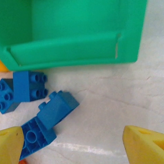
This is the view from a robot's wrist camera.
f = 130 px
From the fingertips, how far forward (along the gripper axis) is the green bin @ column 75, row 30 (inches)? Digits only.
3.4
